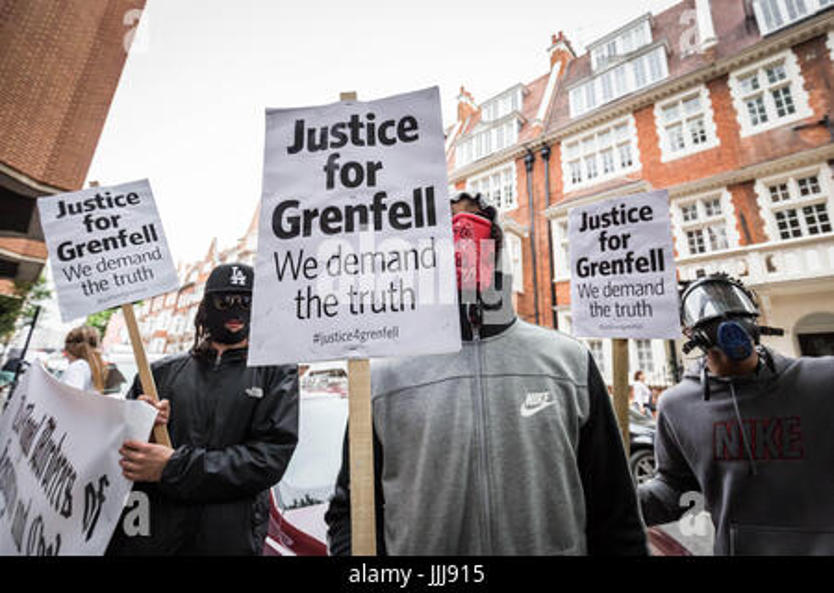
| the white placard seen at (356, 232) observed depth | 97.4 cm |
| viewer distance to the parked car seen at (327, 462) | 215.3 cm |
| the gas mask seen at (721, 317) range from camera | 133.1 cm |
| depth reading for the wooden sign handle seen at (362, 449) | 87.9 cm |
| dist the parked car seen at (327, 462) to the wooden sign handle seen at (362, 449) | 140.4 cm |
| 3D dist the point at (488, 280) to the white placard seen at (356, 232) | 35.4 cm |
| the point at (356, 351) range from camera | 91.0 cm |
